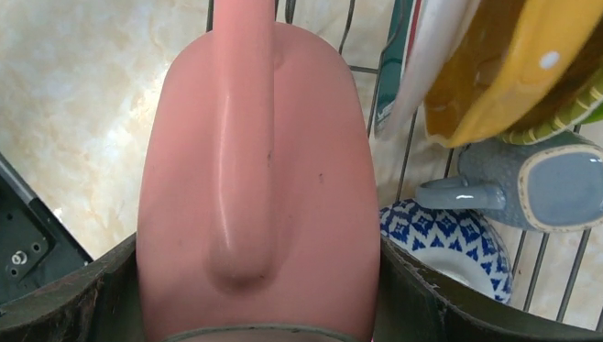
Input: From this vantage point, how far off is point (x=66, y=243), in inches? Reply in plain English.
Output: The camera is separated from point (x=66, y=243) by 14.6 in.
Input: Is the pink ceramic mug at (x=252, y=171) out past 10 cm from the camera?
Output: no
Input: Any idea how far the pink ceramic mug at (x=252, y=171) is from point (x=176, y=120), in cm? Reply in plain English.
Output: Straight-line distance, the pink ceramic mug at (x=252, y=171) to point (x=176, y=120): 3.7 cm.
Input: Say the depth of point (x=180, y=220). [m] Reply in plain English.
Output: Measured from the camera, point (x=180, y=220) is 0.093 m away.
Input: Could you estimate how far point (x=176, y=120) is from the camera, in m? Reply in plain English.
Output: Measured from the camera, point (x=176, y=120) is 0.106 m away.
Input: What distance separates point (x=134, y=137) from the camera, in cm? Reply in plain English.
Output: The z-distance from the camera to point (x=134, y=137) is 34.7 cm.
